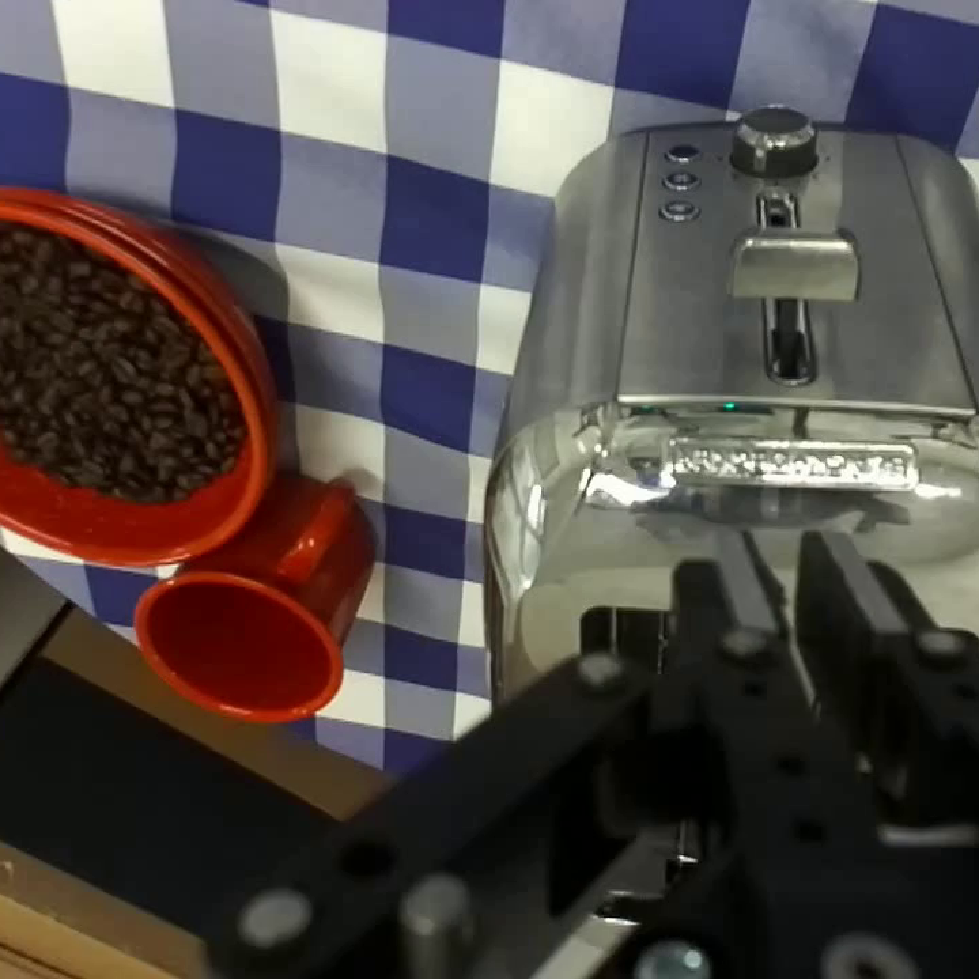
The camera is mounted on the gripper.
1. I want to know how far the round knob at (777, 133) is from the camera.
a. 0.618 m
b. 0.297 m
b.
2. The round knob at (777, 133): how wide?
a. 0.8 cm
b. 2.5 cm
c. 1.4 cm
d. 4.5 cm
b.
